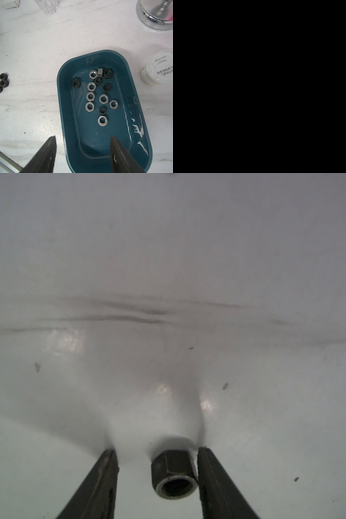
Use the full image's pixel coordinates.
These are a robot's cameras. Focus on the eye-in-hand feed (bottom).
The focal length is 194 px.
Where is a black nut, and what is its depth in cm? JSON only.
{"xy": [174, 473], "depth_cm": 8.8}
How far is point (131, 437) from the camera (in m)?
0.087
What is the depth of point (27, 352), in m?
0.064
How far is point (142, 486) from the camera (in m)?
0.107
